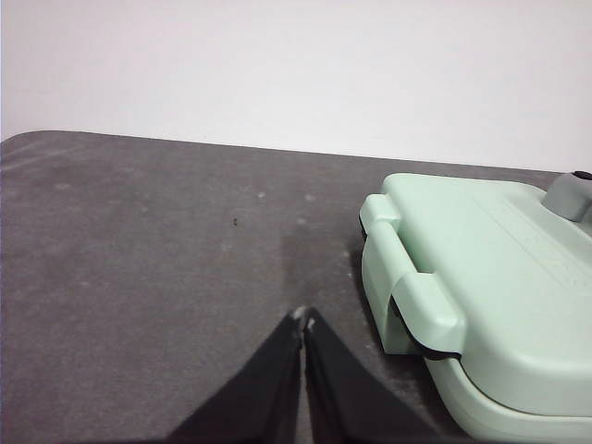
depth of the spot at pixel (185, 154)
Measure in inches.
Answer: 25.3in
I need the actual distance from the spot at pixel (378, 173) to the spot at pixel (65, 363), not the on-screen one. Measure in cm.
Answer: 50.6cm
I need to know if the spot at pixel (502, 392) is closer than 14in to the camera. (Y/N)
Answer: Y
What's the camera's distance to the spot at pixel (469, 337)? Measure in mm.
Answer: 227mm
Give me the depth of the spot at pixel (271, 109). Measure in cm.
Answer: 68.9cm
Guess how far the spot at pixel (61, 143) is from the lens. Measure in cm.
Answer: 62.3cm
